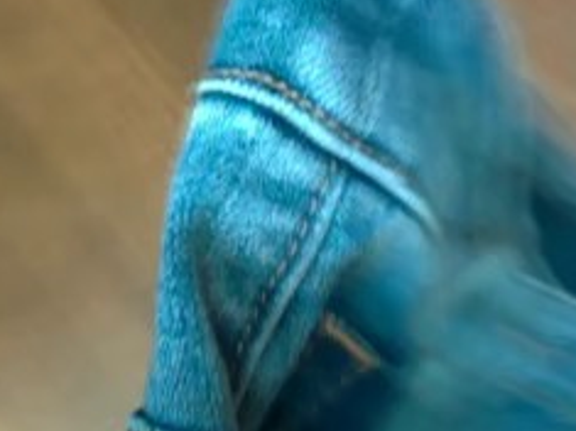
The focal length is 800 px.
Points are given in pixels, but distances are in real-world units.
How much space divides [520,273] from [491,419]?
0.07 m

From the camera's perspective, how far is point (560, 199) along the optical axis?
1.181 feet

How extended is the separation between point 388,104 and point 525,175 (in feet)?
0.23

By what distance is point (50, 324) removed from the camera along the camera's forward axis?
360mm

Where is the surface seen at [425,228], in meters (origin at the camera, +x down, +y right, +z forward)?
(0.007, 0.060, 0.372)

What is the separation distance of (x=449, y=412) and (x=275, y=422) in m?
0.08

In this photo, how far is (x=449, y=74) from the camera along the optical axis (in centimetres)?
40.4

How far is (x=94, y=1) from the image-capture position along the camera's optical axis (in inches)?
16.02

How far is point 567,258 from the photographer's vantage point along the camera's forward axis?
1.193 ft

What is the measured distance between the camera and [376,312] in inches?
14.34

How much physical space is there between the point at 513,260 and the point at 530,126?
5.9 cm

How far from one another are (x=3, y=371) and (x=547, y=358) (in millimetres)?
244

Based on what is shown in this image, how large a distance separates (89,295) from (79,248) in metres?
0.02

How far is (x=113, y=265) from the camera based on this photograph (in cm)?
36.6

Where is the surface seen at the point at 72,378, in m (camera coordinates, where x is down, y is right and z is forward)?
(0.075, -0.099, 0.352)

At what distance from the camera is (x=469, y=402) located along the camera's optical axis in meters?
0.35

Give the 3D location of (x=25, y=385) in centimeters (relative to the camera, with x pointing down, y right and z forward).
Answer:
(7.9, -12.2, 35.3)

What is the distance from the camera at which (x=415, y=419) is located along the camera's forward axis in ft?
1.15
